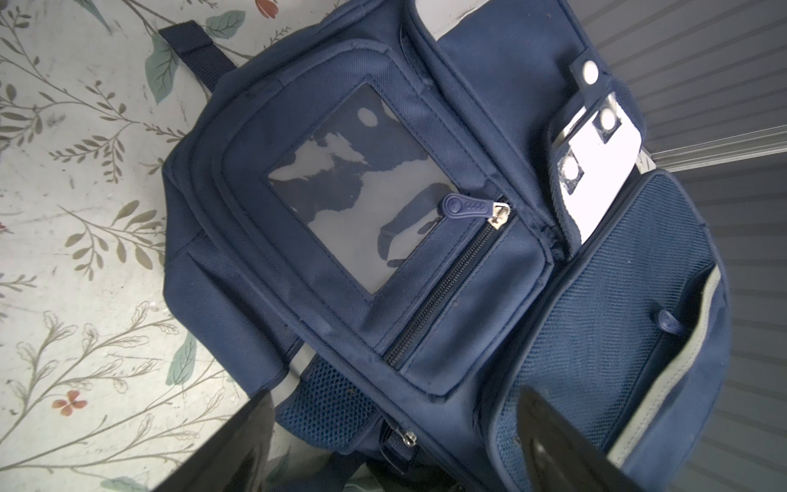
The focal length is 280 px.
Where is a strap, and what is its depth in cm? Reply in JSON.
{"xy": [192, 45], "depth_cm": 17.8}
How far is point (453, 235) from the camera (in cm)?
15.8
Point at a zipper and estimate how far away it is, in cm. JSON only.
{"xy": [457, 206], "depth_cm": 15.6}
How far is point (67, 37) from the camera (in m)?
0.152
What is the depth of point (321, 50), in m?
0.149
